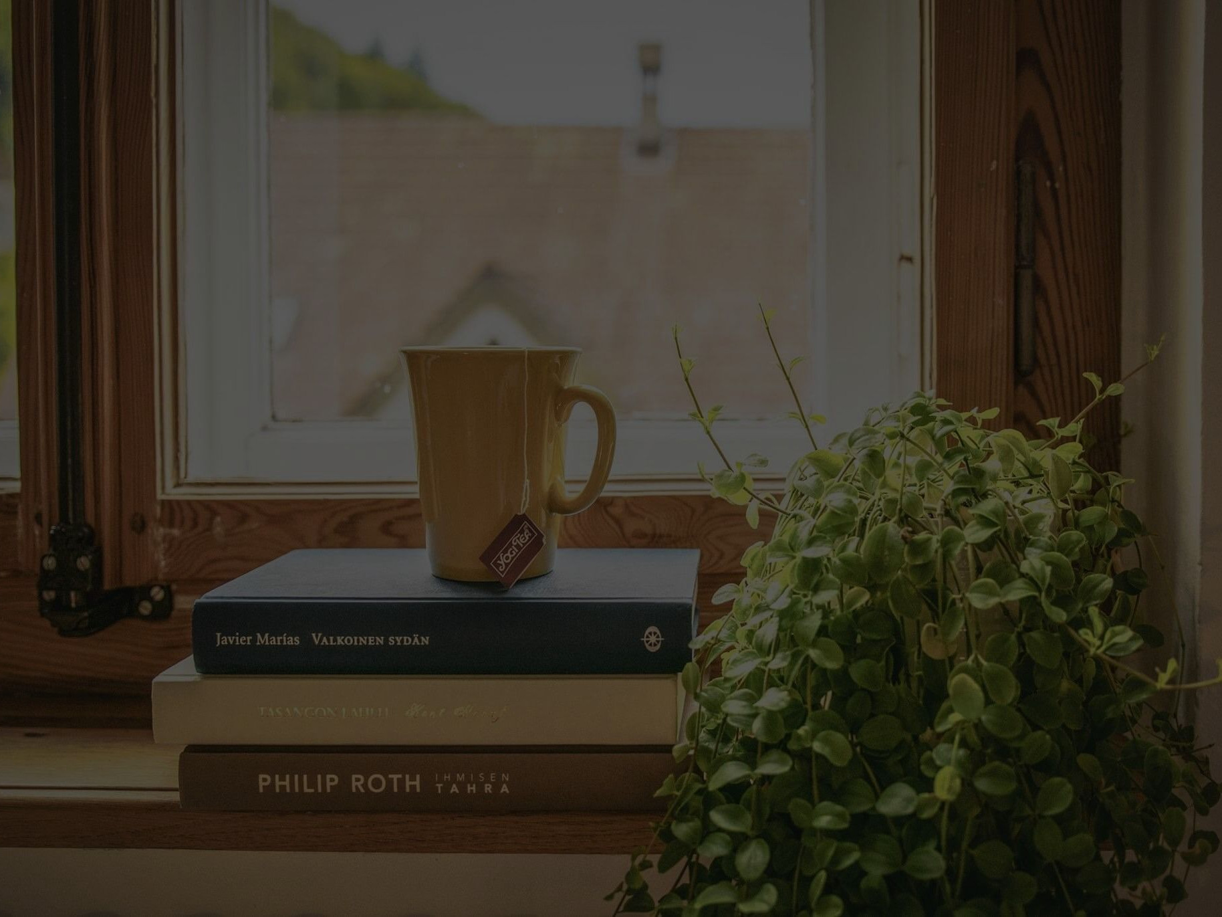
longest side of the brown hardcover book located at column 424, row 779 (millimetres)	205
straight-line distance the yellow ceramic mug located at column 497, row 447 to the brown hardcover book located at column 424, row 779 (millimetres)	143
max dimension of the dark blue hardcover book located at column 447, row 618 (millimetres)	210
